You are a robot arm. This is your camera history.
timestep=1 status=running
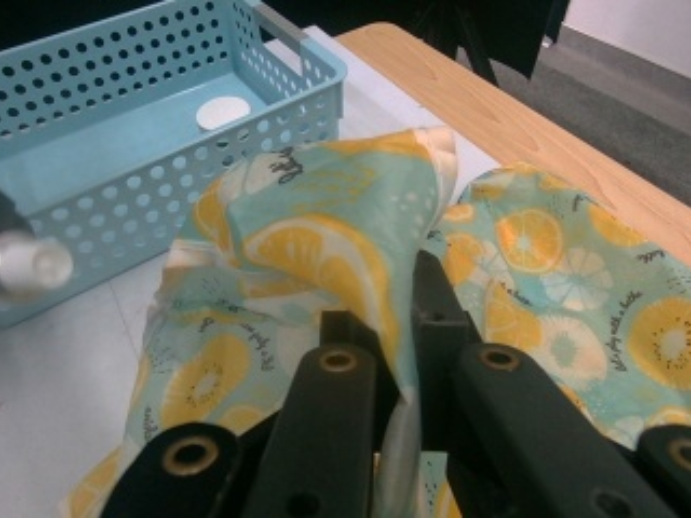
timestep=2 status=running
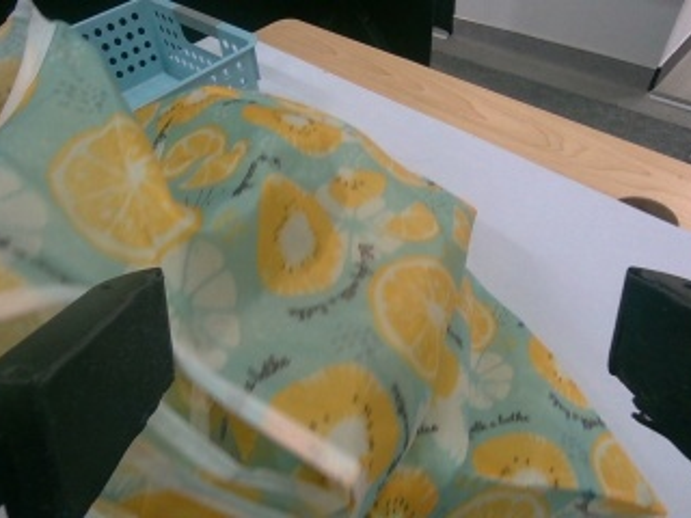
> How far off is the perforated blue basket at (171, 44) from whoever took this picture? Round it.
21 inches
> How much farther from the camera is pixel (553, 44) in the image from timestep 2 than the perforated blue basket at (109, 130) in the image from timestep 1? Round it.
46 inches
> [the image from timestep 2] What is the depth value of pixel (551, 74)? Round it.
63 inches
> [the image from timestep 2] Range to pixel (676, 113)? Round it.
56 inches
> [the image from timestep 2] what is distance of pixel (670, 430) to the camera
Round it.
3 inches
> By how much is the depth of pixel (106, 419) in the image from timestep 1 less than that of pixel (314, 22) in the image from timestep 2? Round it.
48 inches
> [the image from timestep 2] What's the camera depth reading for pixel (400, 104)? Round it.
18 inches
